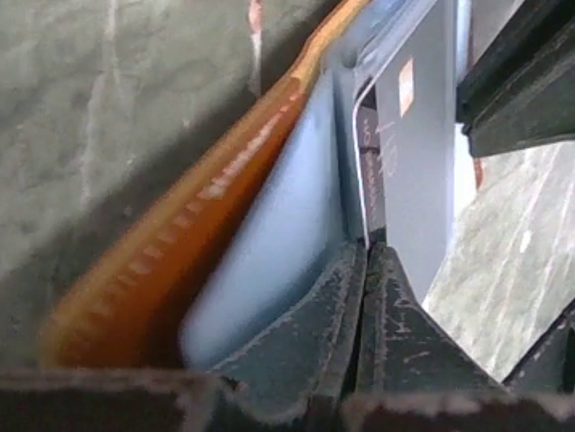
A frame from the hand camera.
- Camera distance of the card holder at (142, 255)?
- 0.108 m.
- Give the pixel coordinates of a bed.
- This photo doesn't show any bed.
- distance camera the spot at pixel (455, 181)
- 0.201 m.
